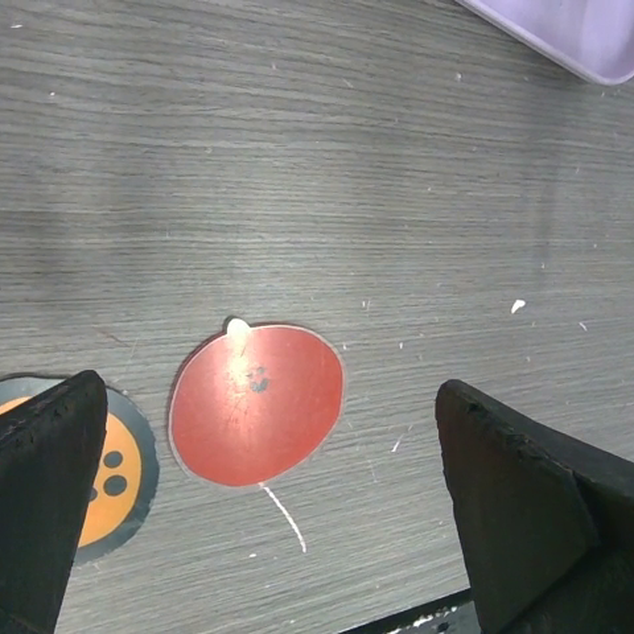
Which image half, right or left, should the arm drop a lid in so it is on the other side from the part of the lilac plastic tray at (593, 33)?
left

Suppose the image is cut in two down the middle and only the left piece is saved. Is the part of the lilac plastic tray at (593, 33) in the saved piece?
no

